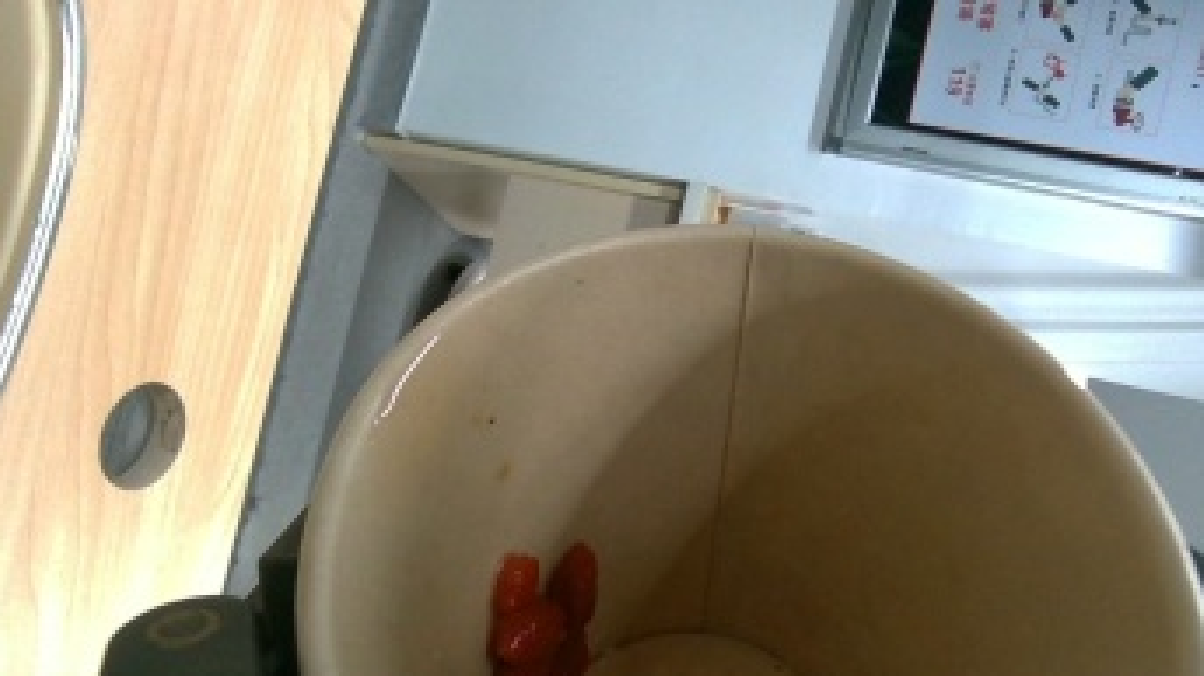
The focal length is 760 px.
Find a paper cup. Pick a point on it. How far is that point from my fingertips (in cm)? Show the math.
Where the fingertips would meet: pixel (688, 464), depth ~ 11.2 cm
Paper cup: pixel (764, 527), depth ~ 13.1 cm
Ahead = object depth - fingertip depth = 13.1 - 11.2 = 1.9 cm
Right of the fingertips ~ 1.5 cm
Down from the fingertips ~ 1.2 cm
Distance = sqrt(ahead**2 + right**2 + down**2) = sqrt(1.9**2 + 1.5**2 + 1.2**2) = 2.7 cm
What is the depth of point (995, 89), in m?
1.373
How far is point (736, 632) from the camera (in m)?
0.154
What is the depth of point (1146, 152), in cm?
134.4
